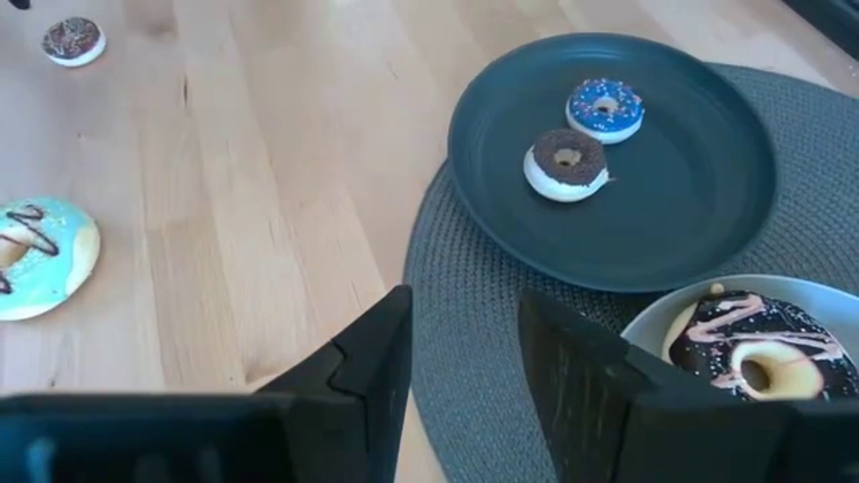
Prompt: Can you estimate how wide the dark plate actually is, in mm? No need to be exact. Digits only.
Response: 193

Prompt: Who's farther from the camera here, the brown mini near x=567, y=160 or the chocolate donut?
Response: brown mini

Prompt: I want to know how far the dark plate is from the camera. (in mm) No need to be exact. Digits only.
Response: 261

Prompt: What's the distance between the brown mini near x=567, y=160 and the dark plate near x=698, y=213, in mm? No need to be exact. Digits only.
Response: 85

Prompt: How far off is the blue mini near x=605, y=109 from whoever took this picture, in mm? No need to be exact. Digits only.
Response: 290

